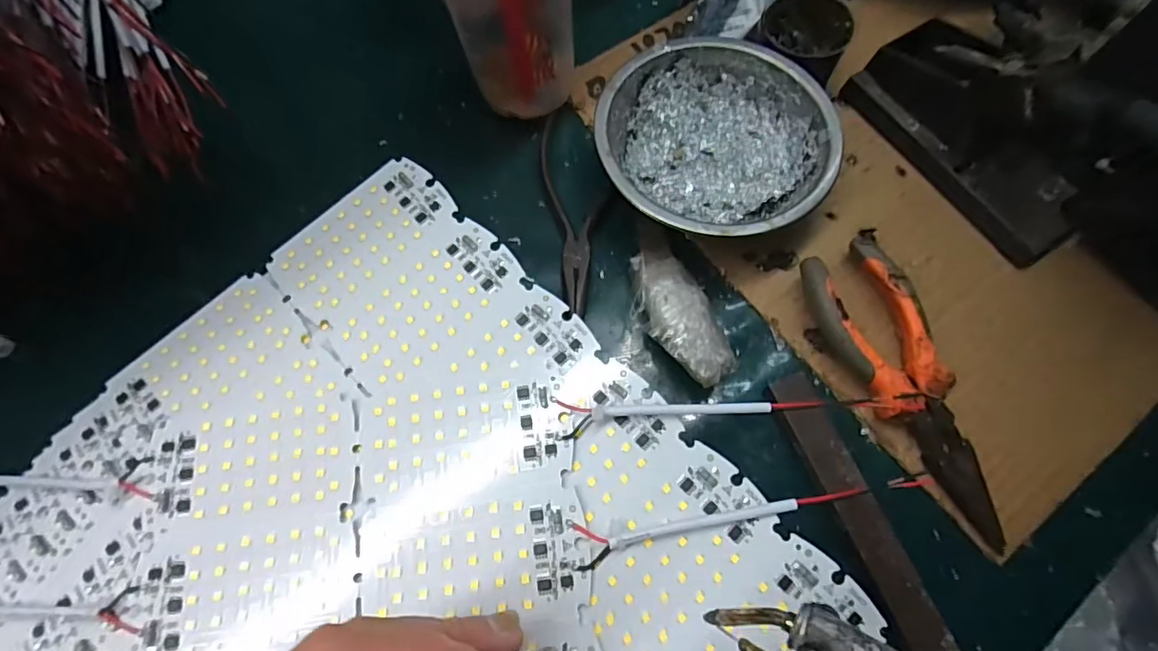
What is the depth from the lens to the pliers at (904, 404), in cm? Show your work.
Edges: (849, 244), (1003, 552)
Physical size across the view ≈ 17.0 cm
Apparent size = sqrt((1003 - 849)^2 + (552 - 244)^2) = 344 px
Focal length ≈ 560 px
Depth = focal length * physical size / apparent size = 560 * 17.0 / 344 = 27.7 cm
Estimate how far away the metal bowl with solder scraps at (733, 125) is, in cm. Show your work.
Edges: (594, 137), (843, 137)
Physical size across the view ≈ 14.0 cm
Apparent size = 843 - 594 = 249 px
Depth = focal length * physical size / apparent size = 560 * 14.0 / 249 = 31.5 cm
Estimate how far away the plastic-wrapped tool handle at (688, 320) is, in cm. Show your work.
Edges: (643, 253), (714, 386)
Physical size across the view ≈ 7.8 cm
Apparent size = sqrt((714 - 643)^2 + (386 - 253)^2) = 151 px
Depth = focal length * physical size / apparent size = 560 * 7.8 / 151 = 28.9 cm
